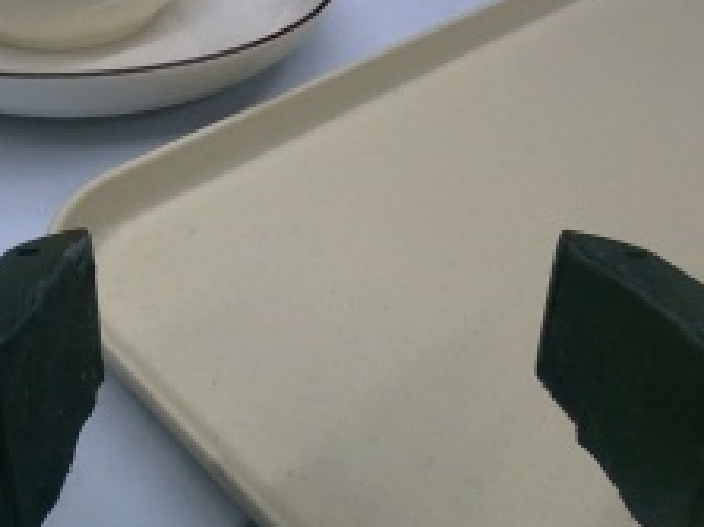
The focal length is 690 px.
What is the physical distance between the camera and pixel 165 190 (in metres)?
0.183

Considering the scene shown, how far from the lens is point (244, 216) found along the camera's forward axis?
0.610 feet

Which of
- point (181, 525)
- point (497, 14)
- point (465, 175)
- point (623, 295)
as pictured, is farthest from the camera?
point (497, 14)

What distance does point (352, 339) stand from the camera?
0.159 meters

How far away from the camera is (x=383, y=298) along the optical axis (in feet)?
0.560

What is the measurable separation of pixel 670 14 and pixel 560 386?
267 mm

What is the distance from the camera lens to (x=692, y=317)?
86 mm

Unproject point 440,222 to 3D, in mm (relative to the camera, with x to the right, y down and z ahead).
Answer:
(24, -11, 195)

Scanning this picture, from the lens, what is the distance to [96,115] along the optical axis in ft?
0.628

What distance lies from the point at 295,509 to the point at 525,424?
0.054 m

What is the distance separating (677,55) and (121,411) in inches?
10.19

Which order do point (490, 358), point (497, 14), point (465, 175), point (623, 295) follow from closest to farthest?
point (623, 295)
point (490, 358)
point (465, 175)
point (497, 14)

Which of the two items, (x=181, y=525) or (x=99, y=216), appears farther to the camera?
(x=99, y=216)

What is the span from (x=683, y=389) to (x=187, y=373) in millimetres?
97

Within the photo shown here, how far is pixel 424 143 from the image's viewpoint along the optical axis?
0.733ft

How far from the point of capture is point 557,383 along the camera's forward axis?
11.0cm

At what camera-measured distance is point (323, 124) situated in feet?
0.730

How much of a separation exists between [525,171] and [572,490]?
109 mm

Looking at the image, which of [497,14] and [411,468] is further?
[497,14]

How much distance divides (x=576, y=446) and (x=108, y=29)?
0.608 ft

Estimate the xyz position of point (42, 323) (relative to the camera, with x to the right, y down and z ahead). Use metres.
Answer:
(-0.038, 0.007, 0.079)

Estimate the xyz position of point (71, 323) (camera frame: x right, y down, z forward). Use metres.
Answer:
(-0.038, 0.008, 0.088)

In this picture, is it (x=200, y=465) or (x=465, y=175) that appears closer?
(x=200, y=465)
